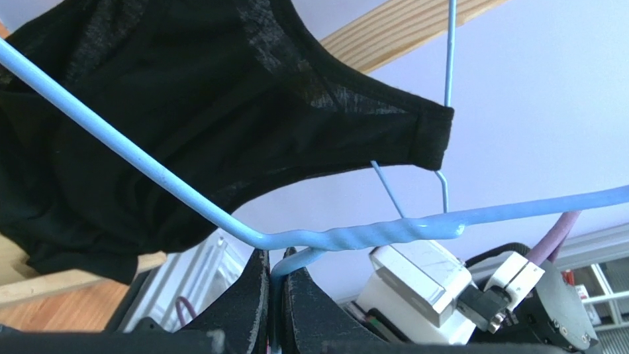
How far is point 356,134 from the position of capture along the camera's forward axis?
1.132ft

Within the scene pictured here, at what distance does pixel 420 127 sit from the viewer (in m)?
0.33

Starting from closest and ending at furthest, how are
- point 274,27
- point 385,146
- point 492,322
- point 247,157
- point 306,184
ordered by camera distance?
point 492,322
point 274,27
point 385,146
point 247,157
point 306,184

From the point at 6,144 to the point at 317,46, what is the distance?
321mm

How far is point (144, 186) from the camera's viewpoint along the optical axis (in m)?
0.42

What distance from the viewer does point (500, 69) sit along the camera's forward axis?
1.659ft

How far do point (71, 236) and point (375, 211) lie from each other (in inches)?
16.23

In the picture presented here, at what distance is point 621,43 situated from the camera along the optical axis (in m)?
0.48

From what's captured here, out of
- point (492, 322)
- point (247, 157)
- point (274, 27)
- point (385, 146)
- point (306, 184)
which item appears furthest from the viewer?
point (306, 184)

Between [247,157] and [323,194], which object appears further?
[323,194]

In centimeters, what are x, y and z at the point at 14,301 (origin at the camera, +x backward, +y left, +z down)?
(-36.4, 27.5, 11.3)

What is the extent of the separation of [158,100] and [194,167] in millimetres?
73

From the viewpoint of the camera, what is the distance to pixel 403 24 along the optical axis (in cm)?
38.0

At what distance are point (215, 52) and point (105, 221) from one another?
9.19 inches

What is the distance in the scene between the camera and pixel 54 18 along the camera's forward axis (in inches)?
13.15

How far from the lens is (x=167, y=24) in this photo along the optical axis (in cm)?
31.7

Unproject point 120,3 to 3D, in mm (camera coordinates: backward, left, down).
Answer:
(-331, 153, -136)

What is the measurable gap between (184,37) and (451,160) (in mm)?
390

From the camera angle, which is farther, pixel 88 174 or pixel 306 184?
pixel 306 184

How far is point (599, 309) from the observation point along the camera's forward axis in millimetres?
3780

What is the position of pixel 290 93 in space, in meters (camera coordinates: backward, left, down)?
(-0.338, 0.020, -0.064)

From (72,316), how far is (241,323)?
0.47 m

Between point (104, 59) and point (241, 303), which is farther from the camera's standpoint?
point (104, 59)
